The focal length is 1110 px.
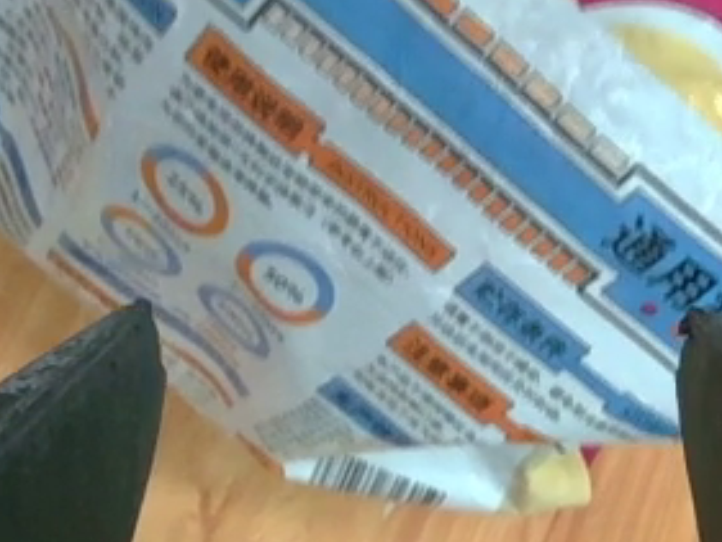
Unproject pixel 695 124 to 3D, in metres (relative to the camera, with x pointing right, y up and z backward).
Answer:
(0.061, 0.027, -0.199)

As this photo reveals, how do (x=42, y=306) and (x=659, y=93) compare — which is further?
(x=42, y=306)

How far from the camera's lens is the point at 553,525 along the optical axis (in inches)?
18.48

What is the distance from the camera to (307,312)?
26.2 centimetres

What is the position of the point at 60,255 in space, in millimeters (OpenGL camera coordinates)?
(-82, 5, -309)

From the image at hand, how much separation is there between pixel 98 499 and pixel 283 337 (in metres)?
0.152

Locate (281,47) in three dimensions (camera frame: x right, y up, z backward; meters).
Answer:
(-0.015, 0.044, -0.215)

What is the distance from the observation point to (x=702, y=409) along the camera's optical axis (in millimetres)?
134

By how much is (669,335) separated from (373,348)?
0.068 m

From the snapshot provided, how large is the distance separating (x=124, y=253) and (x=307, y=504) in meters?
0.193

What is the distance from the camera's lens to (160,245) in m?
0.272

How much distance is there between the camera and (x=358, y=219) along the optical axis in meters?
0.237

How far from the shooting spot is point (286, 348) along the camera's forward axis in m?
0.276

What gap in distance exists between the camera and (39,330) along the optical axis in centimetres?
43.1

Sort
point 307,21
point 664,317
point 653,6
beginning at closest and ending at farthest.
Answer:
point 653,6 → point 307,21 → point 664,317

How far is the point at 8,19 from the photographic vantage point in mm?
272

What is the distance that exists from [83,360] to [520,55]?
0.361 ft

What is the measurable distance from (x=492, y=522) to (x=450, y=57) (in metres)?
0.298

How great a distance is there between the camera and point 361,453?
30.2cm

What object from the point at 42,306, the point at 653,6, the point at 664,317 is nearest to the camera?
the point at 653,6

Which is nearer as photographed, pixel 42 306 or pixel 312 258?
pixel 312 258

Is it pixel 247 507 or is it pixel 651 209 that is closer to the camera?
pixel 651 209

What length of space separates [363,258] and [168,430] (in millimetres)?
219
